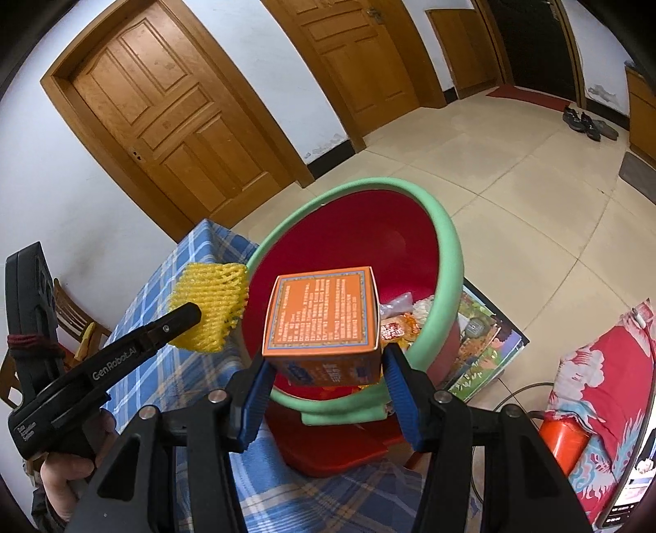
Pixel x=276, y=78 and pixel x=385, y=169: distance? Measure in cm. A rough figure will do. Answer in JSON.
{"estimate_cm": 86}
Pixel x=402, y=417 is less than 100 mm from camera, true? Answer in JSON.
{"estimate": true}
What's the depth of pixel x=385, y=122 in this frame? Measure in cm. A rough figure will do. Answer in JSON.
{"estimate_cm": 168}
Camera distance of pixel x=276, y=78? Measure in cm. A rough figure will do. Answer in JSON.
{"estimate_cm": 107}
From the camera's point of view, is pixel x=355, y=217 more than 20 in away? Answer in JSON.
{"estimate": false}
